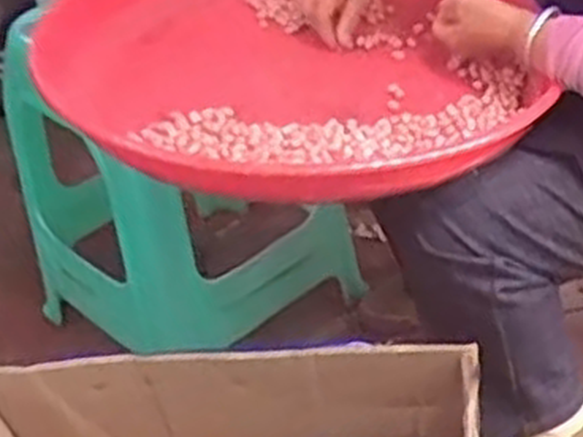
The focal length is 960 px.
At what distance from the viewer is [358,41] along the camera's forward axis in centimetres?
110.4

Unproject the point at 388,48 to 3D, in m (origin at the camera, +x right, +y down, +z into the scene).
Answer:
(0.112, -0.192, 1.096)

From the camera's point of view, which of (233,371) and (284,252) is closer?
(233,371)

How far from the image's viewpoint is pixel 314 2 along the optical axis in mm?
1060

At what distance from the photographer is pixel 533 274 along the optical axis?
0.91 metres

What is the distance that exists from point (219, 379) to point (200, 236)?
0.72 meters

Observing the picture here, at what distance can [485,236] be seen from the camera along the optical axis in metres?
0.89

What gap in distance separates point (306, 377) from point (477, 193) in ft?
0.78

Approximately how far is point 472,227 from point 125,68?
413 millimetres

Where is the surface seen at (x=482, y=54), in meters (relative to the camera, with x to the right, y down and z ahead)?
(0.196, -0.169, 0.980)

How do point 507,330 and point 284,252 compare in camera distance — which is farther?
point 284,252

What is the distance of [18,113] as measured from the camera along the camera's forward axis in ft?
4.04

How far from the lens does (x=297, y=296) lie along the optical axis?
1.30m

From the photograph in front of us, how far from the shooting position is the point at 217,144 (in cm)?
89.9

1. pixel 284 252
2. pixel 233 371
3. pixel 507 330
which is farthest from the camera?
pixel 284 252

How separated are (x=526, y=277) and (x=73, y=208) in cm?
70.8

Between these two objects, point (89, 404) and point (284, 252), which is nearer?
point (89, 404)

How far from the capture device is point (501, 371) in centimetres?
96.9

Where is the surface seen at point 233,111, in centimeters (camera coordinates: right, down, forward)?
(-5.3, -10.4, 97.8)

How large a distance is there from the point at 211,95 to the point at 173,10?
157mm

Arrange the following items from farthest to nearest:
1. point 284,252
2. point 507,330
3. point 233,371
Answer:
point 284,252 → point 507,330 → point 233,371

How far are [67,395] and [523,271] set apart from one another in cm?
42.8

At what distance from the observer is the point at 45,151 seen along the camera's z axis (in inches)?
51.22
